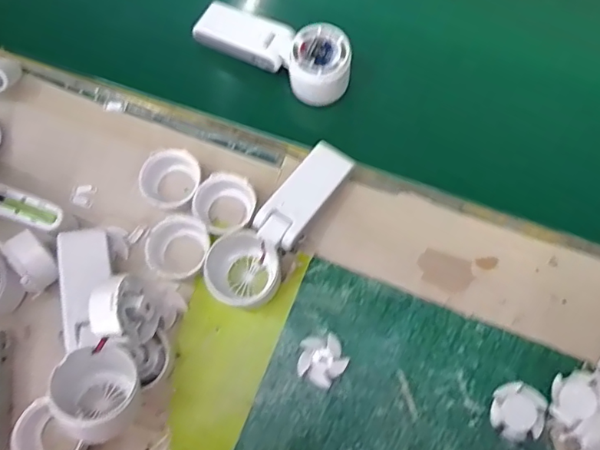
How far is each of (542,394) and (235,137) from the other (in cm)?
34.7

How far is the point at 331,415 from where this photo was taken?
1.385ft

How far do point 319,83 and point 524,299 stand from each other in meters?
0.263

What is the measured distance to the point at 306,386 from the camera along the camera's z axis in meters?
0.431

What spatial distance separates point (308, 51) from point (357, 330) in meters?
0.256

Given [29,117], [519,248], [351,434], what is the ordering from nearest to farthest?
[351,434] → [519,248] → [29,117]

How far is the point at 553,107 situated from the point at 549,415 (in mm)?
309

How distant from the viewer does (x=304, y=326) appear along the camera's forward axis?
443 mm

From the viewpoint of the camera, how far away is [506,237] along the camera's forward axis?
0.463 metres

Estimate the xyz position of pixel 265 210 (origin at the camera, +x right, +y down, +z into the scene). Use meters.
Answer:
(-0.029, -0.013, 0.437)

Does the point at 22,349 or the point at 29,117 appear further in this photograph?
the point at 29,117

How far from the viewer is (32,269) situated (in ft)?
1.381

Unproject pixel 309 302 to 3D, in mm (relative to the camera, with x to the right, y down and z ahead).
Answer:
(8, 67, 448)

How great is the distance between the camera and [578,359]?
1.404 ft

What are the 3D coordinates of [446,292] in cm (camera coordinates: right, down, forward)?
(12.5, 5.8, 44.9)

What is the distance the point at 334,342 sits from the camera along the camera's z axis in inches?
16.92

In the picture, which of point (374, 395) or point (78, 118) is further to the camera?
point (78, 118)

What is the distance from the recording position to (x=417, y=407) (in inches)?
16.59

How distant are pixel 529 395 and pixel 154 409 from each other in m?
0.298

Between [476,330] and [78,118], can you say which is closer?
[476,330]

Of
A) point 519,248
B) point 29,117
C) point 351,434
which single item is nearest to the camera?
point 351,434

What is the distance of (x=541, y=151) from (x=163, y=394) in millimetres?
442

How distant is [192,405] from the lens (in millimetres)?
428
